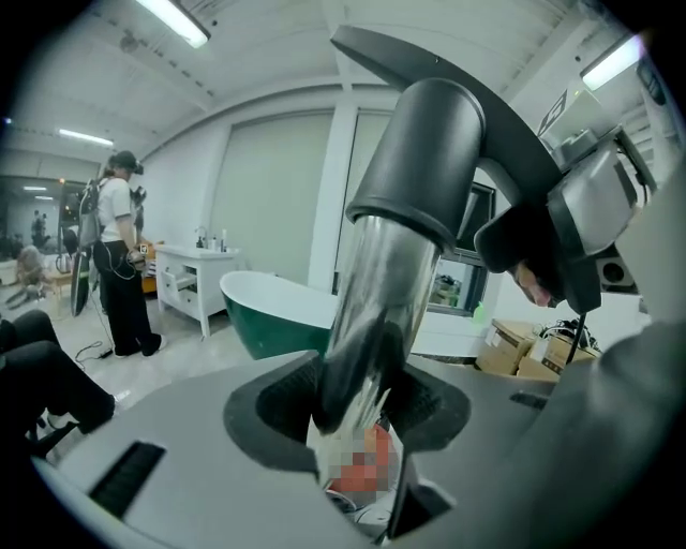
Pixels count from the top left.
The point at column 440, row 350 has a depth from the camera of 1.341 m.
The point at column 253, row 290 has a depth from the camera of 1.127 m.
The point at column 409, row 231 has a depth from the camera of 0.061 m.
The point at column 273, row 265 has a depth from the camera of 1.661 m.
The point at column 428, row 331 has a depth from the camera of 1.334 m.
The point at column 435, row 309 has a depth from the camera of 1.540 m.
